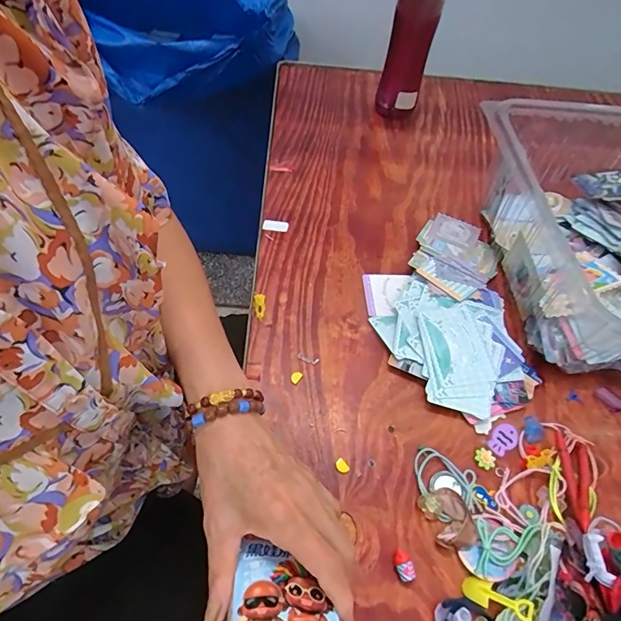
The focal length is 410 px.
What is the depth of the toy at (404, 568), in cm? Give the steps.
Edge pixels: (397, 548), (410, 582)
Real size ≈ 2.8 cm
Size in the image = √((410 − 397)² + (582 − 548)²) = 36 px
Distance = focal length × real size / size in the image = 410 × 2.8 / 36 = 31.9 cm
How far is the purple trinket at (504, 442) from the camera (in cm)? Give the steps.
Edge pixels: (489, 448), (516, 429)
Real size ≈ 3.2 cm
Size in the image = √((516 − 489)² + (448 − 429)²) = 33 px
Distance = focal length × real size / size in the image = 410 × 3.2 / 33 = 39.8 cm
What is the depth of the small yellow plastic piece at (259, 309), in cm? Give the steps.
Edge pixels: (260, 293), (260, 321)
Real size ≈ 3.1 cm
Size in the image = 321 − 293 = 28 px
Distance = focal length × real size / size in the image = 410 × 3.1 / 28 = 45.4 cm
